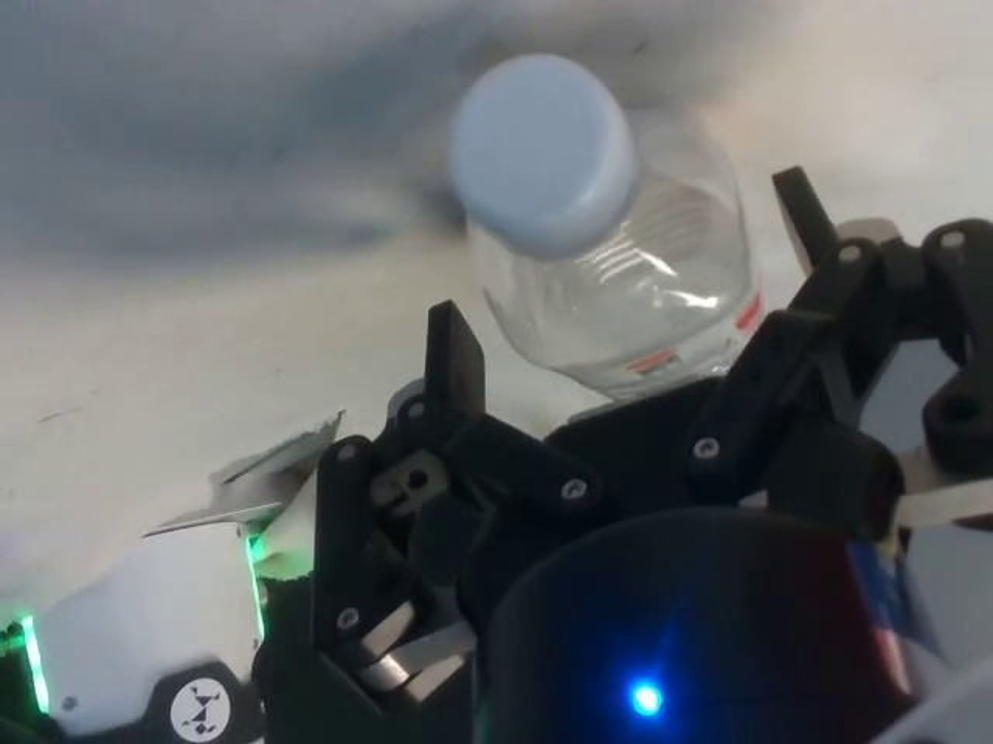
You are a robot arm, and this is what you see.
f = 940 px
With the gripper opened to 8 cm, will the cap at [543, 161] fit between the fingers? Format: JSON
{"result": true}
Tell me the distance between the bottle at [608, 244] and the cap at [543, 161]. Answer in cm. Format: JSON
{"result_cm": 3.2}
